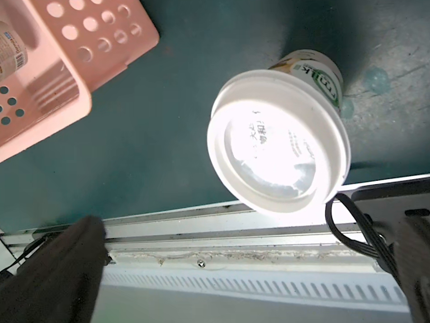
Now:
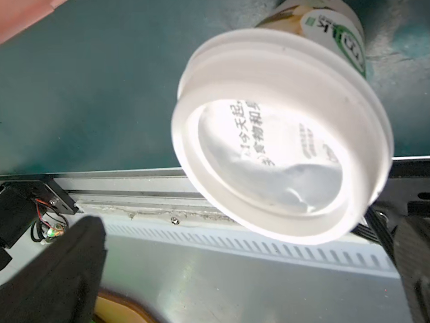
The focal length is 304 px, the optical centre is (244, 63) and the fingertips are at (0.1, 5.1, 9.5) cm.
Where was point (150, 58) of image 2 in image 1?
[187, 106]
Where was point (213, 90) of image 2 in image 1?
[233, 106]
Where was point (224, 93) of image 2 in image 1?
[239, 107]
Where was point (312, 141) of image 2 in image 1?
[297, 141]
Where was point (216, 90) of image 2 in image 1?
[235, 106]
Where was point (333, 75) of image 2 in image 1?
[302, 94]
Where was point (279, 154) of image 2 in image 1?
[278, 154]
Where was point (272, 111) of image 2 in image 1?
[270, 122]
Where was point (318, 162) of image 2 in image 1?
[304, 161]
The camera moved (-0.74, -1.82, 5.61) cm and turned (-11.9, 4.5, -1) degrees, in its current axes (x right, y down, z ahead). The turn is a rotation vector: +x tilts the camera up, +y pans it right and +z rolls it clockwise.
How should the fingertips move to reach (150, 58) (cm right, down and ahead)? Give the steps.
Match in image 1: (187, 106)
Lens distortion: small, but non-square pixels can throw off triangulation
Depth ~ 20.5 cm
Right of the camera = (x - centre x) * depth / focal length = (150 - 244) * 20.5 / 304 = -6.3 cm
Down from the camera = (y - centre y) * depth / focal length = (58 - 63) * 20.5 / 304 = -0.3 cm
From the fingertips = (right, down, depth) - fingertips = (-6.3, -0.3, 20.5) - (0.1, 5.1, 9.5) = (-6.4, -5.4, 11.0) cm
Between the fingers? no
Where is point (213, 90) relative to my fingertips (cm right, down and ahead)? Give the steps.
Match in image 1: (233, 106)
Lens distortion: small
Corrected for the turn = (233, 106) rotated by (11.9, -4.5, 1) degrees = (209, 42)
Shift in y = 42 - 90 = -48 px
Pixels from centre = 42 - 63 = -21 px
Depth = (focal length * move down - pixels from centre * move ahead) / shift = (304 * (-1.82) - (-21) * 5.61) / (-48) = (-553.28 - (-117.81)) / (-48) = -435.47 / (-48) = 9.1 cm
Right of the camera = (x - centre x) * depth / focal length = (213 - 244) * 9.1 / 304 = -0.9 cm
Down from the camera = (y - centre y) * depth / focal length = (90 - 63) * 9.1 / 304 = 0.8 cm
From the fingertips = (right, down, depth) - fingertips = (-0.9, 0.8, 9.1) - (0.1, 5.1, 9.5) = (-1.0, -4.3, -0.4) cm
Between the fingers? no
